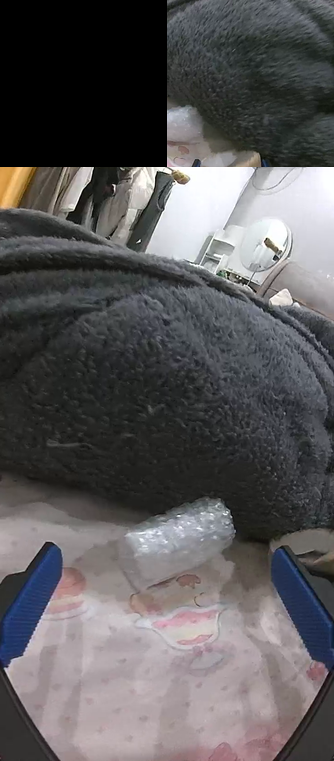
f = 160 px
Prompt: At what distance from the camera does the grey fleece blanket @ column 271, row 69 appear?
Response: 12.1 centimetres

Prompt: Which is the closer of the two, the point at column 229, row 25 or the point at column 328, row 95?
Response: the point at column 328, row 95

Prompt: Give me the range from the camera to the point at column 248, row 25.
Response: 13.4 centimetres

